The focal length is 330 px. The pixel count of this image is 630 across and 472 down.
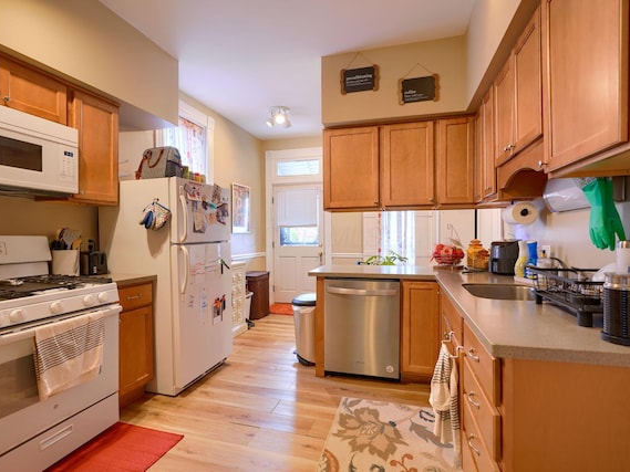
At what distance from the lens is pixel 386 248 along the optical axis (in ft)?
16.7

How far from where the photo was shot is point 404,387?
2.67 metres

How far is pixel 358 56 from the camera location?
297 cm

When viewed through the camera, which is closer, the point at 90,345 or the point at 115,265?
the point at 90,345

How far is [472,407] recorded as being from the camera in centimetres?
129

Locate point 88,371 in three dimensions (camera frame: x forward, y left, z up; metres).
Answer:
(1.80, 1.23, -0.74)

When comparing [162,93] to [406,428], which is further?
[162,93]

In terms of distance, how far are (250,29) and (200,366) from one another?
270cm

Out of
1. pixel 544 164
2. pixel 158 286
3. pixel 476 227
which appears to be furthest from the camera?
pixel 476 227

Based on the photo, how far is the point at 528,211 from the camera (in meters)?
2.25

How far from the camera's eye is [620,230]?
4.43 ft

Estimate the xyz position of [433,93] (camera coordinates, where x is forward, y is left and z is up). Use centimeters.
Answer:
(281, -99, 119)

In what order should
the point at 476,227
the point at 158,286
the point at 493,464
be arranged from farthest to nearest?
the point at 476,227
the point at 158,286
the point at 493,464

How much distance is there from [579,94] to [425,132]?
1873 millimetres

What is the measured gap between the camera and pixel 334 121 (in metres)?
3.03

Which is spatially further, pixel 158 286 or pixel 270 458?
pixel 158 286

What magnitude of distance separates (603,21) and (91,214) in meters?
3.12

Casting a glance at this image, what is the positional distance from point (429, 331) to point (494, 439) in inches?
65.9

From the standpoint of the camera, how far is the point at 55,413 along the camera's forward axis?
1683mm

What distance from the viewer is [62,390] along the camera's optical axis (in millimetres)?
1682

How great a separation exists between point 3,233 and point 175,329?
1217 mm

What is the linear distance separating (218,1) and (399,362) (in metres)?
2.97

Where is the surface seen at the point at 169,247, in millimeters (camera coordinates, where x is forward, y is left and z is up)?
(2439, 1063, -81)
